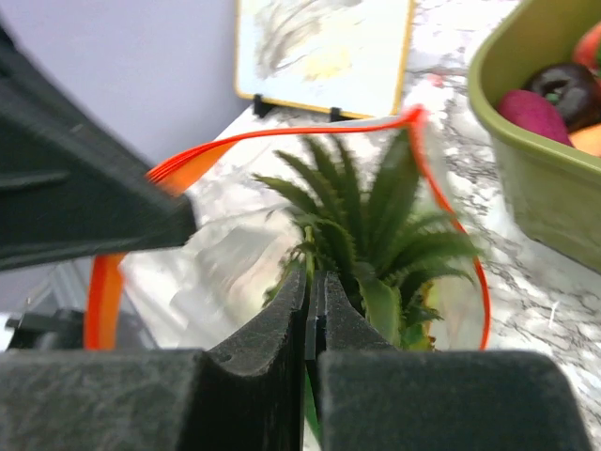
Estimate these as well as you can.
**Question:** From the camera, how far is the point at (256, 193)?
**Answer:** 55.9 cm

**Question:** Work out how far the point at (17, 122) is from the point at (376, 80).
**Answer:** 43.5 cm

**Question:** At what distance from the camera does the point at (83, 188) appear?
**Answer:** 11.7 cm

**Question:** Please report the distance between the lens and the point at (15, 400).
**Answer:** 3.3 cm

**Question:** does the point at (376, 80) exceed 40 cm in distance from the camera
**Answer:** yes

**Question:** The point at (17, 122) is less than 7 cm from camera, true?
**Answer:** no

